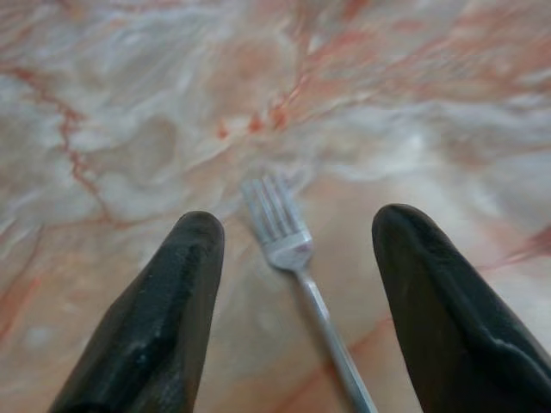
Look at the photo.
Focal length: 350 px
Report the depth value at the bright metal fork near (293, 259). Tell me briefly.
About 170 millimetres from the camera.
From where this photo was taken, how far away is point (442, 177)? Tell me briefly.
Looks like 190 millimetres.
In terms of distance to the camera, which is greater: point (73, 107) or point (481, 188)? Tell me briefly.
Point (73, 107).
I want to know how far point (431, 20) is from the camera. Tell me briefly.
The depth is 304 millimetres.
